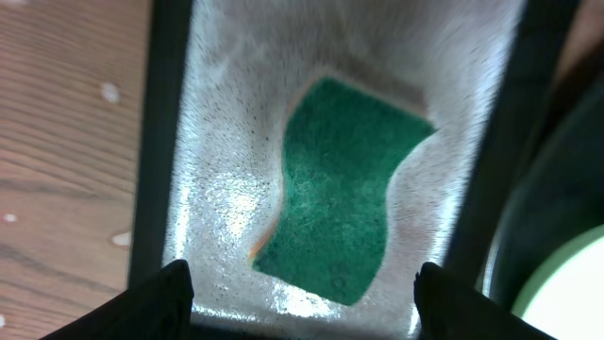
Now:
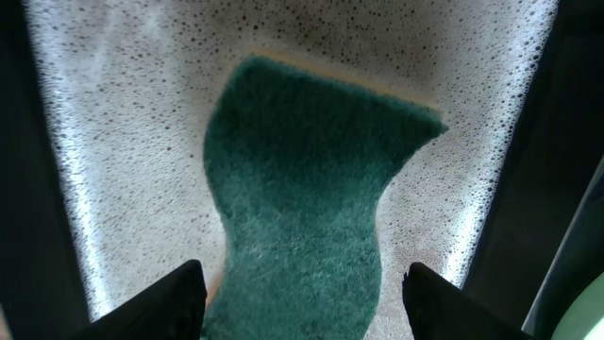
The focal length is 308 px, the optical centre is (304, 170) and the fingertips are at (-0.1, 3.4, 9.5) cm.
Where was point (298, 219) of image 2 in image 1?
[340, 180]
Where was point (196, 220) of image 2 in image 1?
[260, 186]
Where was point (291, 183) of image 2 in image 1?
[339, 156]
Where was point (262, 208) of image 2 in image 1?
[316, 173]
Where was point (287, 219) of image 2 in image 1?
[332, 181]
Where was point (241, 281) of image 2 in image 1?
[290, 228]
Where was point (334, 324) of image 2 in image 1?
[352, 268]
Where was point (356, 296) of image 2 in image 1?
[369, 247]
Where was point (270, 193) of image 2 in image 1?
[324, 162]
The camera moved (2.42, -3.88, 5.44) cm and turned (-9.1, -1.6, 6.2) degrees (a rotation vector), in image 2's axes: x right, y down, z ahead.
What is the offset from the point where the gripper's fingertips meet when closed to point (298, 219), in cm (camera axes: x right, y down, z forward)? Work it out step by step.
Same point in image 1: (340, 180)
Lens distortion: small
Corrected for the turn = (340, 180) rotated by (9.1, 1.6, -6.2) degrees = (347, 126)
Parallax in y = 126 - 219 = -93 px
Pixels from centre = 126 - 170 = -44 px
Depth = (focal length * move down - pixels from centre * move ahead) / parallax = (308 * (-3.88) - (-44) * 5.44) / (-93) = (-1195.04 - (-239.36)) / (-93) = -955.68 / (-93) = 10.3 cm
Right of the camera = (x - centre x) * depth / focal length = (298 - 304) * 10.3 / 308 = -0.2 cm
Down from the camera = (y - centre y) * depth / focal length = (219 - 170) * 10.3 / 308 = 1.6 cm
Offset = (right, down, depth) - fingertips = (-0.2, 1.6, 10.3) - (-0.1, 3.4, 9.5) = (-0.1, -1.8, 0.8) cm
If I closed now, would that point be between the fingertips? maybe
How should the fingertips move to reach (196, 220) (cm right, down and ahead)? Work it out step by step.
Same point in image 1: (260, 186)
Lens distortion: small
Corrected for the turn = (260, 186) rotated by (9.1, 1.6, -6.2) degrees = (268, 141)
Parallax in y = 141 - 220 = -79 px
Pixels from centre = 141 - 170 = -29 px
Depth = (focal length * move down - pixels from centre * move ahead) / parallax = (308 * (-3.88) - (-29) * 5.44) / (-79) = (-1195.04 - (-157.76)) / (-79) = -1037.28 / (-79) = 13.1 cm
Right of the camera = (x - centre x) * depth / focal length = (196 - 304) * 13.1 / 308 = -4.6 cm
Down from the camera = (y - centre y) * depth / focal length = (220 - 170) * 13.1 / 308 = 2.1 cm
Offset = (right, down, depth) - fingertips = (-4.6, 2.1, 13.1) - (-0.1, 3.4, 9.5) = (-4.5, -1.3, 3.6) cm
If I closed now, would that point be between the fingertips? no
